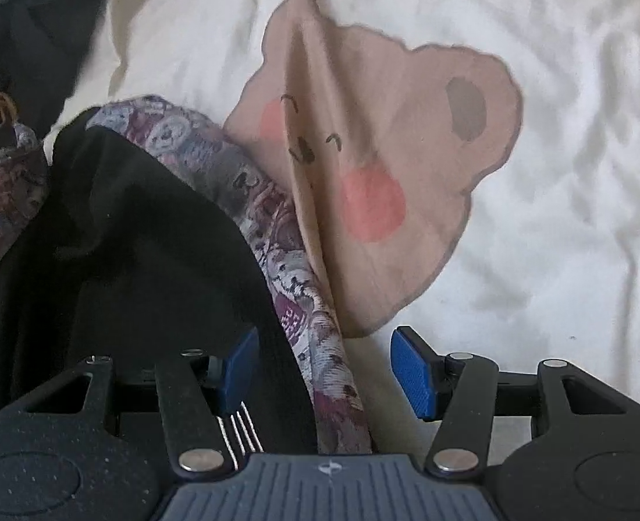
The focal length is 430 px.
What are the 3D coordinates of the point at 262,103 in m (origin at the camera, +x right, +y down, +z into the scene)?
(-0.037, -0.098, 0.259)

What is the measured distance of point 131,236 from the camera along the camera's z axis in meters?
0.254

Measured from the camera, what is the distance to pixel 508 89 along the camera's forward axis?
192 mm

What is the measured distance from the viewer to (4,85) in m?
0.383

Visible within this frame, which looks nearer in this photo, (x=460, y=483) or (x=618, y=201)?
(x=460, y=483)

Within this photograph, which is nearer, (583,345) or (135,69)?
(583,345)

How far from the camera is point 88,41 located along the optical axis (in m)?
0.355

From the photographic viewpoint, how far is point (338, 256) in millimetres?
216

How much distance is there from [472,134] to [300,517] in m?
0.193

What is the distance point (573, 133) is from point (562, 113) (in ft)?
0.039

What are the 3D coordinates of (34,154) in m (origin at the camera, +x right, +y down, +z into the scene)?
(-0.233, -0.081, 0.288)

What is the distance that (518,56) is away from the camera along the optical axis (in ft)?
0.628

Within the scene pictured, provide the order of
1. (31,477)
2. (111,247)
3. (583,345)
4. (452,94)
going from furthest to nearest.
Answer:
1. (111,247)
2. (452,94)
3. (583,345)
4. (31,477)

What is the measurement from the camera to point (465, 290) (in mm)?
185

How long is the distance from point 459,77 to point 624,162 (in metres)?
0.096

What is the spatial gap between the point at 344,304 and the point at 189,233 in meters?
0.095

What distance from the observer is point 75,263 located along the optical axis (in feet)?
0.908

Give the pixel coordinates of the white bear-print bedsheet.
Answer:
(598, 199)
